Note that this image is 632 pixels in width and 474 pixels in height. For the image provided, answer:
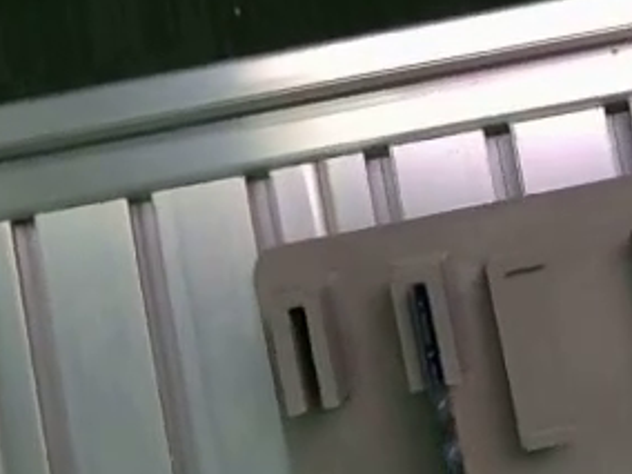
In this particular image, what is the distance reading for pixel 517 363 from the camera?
10.27 inches

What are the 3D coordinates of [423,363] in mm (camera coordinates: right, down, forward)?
(31, 36, 253)

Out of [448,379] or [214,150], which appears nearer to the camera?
[448,379]

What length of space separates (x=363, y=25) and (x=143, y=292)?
0.847m

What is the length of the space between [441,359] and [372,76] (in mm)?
95

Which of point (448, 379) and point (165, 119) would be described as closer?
point (448, 379)

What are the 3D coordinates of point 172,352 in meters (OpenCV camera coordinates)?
(-0.045, 0.037, 0.297)

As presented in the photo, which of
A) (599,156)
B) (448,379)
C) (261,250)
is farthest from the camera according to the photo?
(261,250)

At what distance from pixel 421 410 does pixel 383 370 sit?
0.017 meters

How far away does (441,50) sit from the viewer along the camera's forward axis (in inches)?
11.02

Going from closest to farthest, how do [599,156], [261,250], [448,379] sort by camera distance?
[448,379] < [599,156] < [261,250]

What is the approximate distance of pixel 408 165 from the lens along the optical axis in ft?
0.930

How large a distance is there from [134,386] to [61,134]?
0.085 meters

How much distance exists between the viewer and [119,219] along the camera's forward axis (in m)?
0.300

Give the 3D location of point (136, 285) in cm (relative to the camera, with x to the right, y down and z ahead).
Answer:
(-5.7, 1.5, 29.9)

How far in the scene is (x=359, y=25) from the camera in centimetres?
109.1

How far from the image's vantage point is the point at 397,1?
108.3 cm

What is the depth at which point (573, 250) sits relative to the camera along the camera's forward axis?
268 millimetres

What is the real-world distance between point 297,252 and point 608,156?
0.104m

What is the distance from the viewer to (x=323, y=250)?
0.926 feet

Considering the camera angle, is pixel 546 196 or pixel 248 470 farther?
pixel 248 470

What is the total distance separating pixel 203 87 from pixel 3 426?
128 millimetres

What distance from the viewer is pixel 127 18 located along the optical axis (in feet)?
3.740
